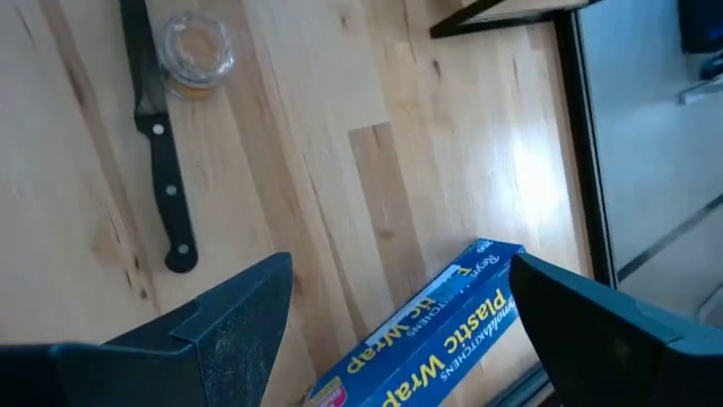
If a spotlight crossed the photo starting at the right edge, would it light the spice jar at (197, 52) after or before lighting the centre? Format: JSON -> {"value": "after"}
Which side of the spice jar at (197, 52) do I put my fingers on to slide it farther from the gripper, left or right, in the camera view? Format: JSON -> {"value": "right"}
